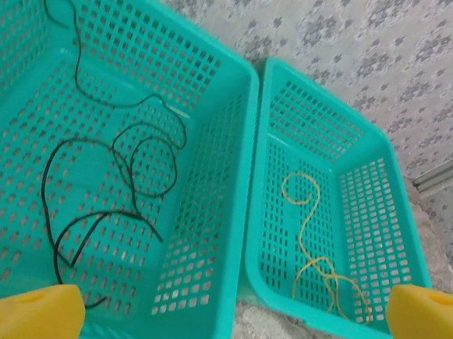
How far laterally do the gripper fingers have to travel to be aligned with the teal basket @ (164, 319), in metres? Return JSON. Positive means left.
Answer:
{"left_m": 0.055}
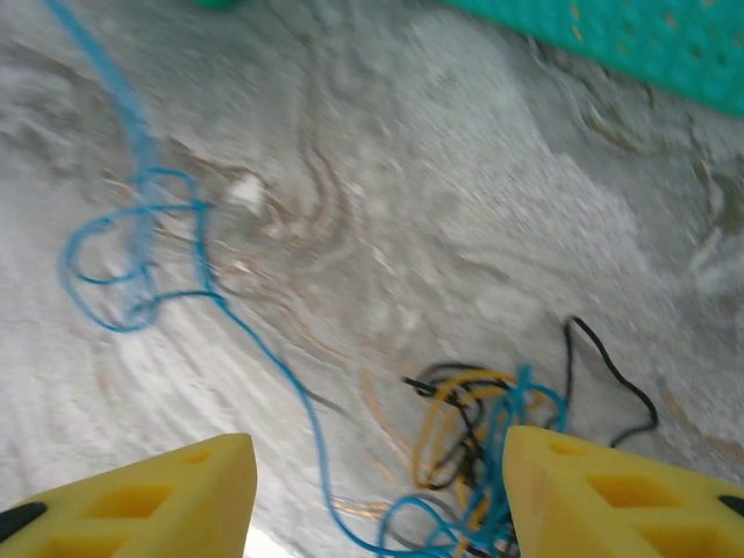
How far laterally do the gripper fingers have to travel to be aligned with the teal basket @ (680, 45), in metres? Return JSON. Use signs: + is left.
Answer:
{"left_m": -0.097}
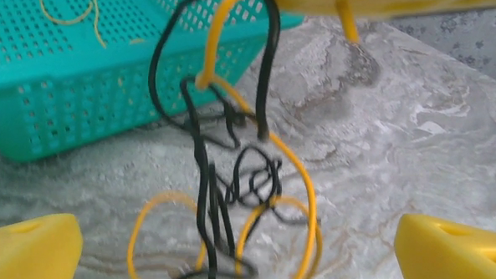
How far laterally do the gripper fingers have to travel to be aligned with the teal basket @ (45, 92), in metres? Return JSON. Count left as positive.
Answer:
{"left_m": 0.101}
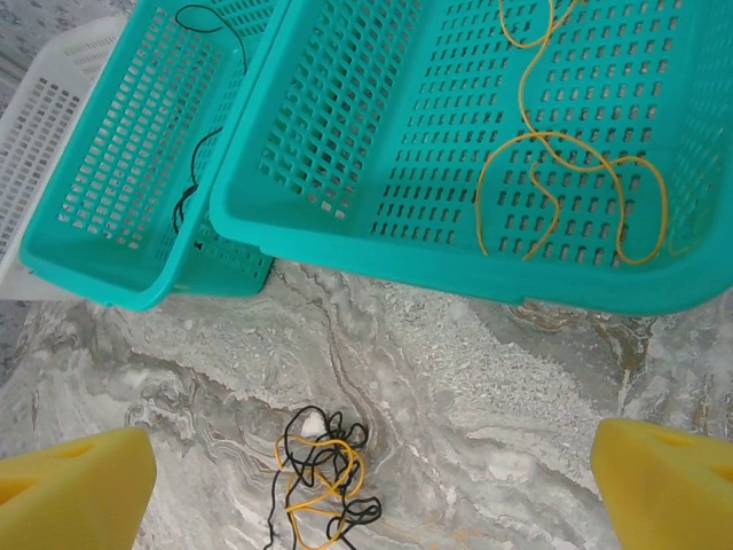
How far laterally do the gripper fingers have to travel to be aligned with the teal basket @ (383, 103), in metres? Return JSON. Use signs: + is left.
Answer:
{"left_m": -0.012}
